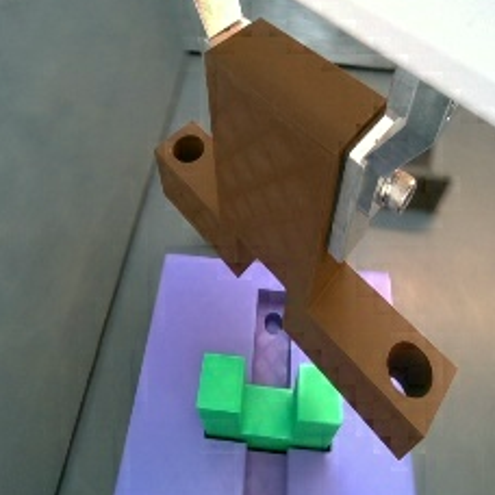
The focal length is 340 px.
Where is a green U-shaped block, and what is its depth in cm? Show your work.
Location: (311, 413)
Edge pixels: (198, 396), (342, 414)
Apparent size = √((342 − 198)² + (414 − 396)²) = 145 px
Actual size ≈ 10.0 cm
Distance from the camera = focal length × actual size ÷ apparent size = 340 × 10.0 ÷ 145 = 23.4 cm
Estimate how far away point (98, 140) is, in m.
0.417
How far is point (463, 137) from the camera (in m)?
0.515
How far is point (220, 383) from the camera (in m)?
0.242
